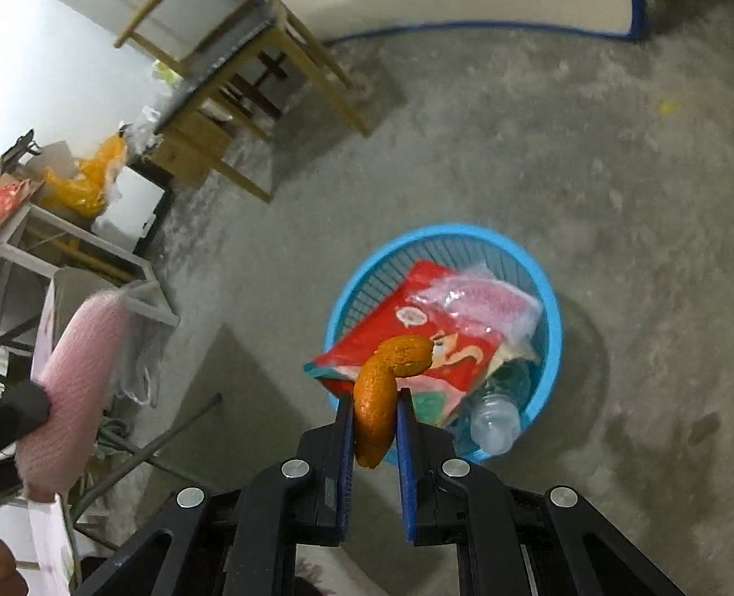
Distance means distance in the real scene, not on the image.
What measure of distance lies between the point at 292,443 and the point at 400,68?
1.052 metres

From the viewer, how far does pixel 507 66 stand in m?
0.680

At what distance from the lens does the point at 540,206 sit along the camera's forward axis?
536 mm

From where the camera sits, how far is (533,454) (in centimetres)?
41.9

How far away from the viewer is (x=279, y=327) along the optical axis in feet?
2.508

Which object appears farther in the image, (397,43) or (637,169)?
(397,43)

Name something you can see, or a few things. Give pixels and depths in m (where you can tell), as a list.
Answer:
- plastic bottle (494, 415)
- wooden chair (238, 44): 0.540 m
- snack bag (370, 340)
- trash basket (551, 308): 0.272 m
- plastic wrapper (483, 297): 0.316 m
- concrete floor (652, 172): 0.428 m

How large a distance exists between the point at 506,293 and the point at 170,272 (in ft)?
4.105

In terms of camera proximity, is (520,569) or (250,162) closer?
(520,569)

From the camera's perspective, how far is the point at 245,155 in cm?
117.7

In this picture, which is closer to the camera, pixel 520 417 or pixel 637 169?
pixel 520 417

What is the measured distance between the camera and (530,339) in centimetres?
28.9

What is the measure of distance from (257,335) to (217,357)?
0.165m

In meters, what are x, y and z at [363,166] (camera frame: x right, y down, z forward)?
(-0.010, -0.320, 0.800)

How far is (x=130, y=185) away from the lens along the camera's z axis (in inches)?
51.85

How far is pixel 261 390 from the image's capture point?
2.404 feet

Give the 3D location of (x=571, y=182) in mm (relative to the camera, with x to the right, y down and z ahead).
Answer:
(360, -211, 515)

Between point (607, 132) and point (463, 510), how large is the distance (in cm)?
72.2
